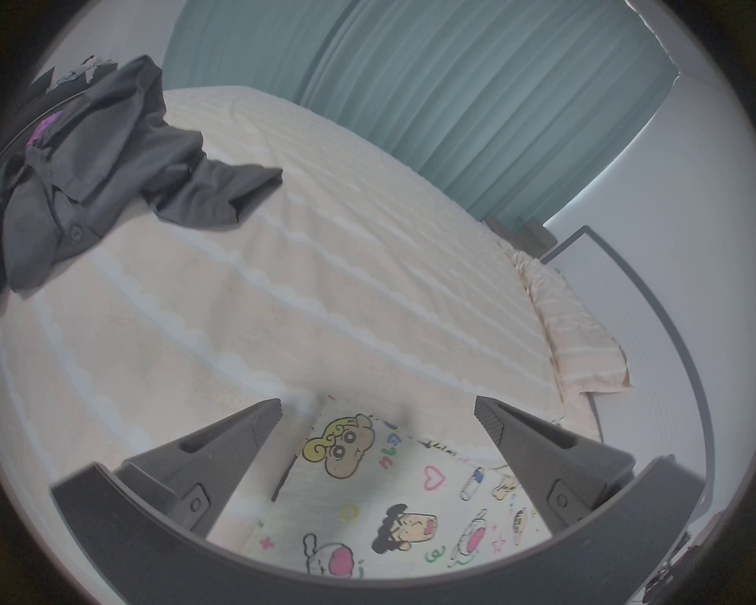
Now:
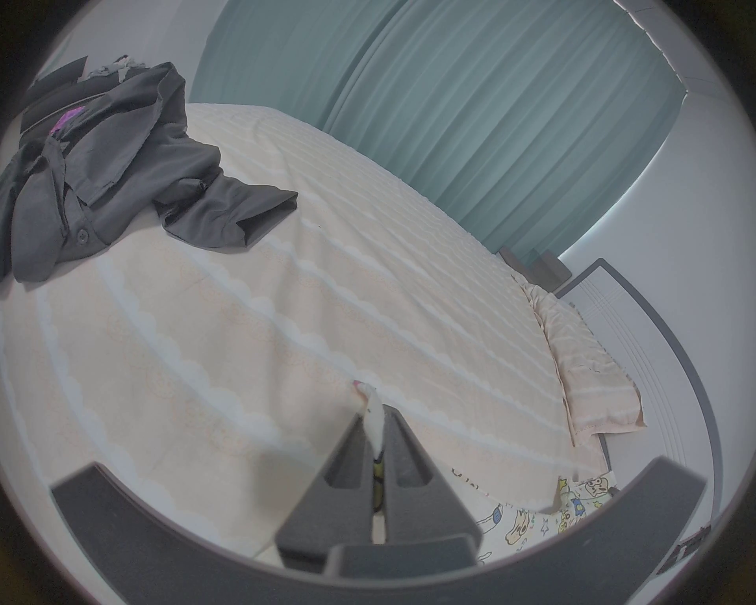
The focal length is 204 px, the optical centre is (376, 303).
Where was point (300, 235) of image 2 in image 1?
[288, 209]
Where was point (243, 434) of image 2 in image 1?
[252, 393]
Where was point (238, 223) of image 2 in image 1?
[229, 202]
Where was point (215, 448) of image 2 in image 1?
[228, 409]
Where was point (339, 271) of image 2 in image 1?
[328, 241]
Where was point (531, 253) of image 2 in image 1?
[516, 220]
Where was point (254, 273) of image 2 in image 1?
[248, 247]
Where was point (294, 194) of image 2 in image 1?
[279, 170]
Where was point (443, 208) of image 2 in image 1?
[427, 177]
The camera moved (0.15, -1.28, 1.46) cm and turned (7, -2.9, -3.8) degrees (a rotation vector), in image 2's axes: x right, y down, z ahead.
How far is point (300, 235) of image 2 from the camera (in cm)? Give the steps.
In image 1: (288, 209)
Lens distortion: too large to triangulate
Depth ≈ 24.5 cm
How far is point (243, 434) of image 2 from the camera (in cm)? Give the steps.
In image 1: (252, 393)
Lens distortion: too large to triangulate
Depth ≈ 10.1 cm
